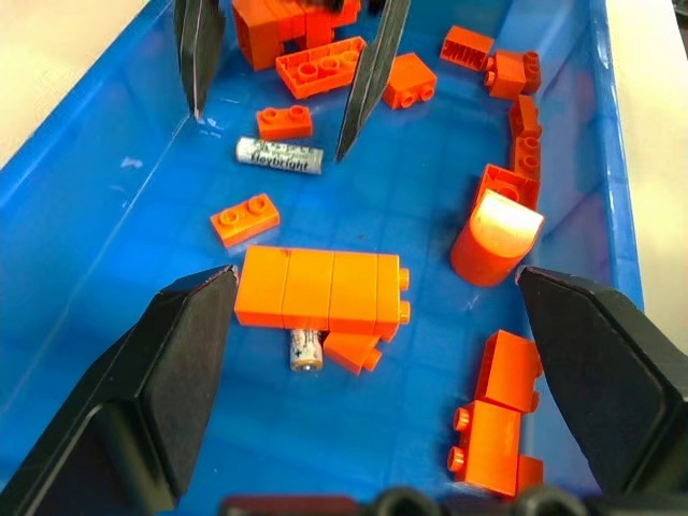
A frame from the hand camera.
Tell me if the long orange block located at 317,288 would slide into a 3cm opening without touching the sides. Return a boolean. Answer: true
What size is the long orange block located at 317,288 along its longest edge? In centimetres, please. Tell me briefly. Answer: Probably 3.2cm.
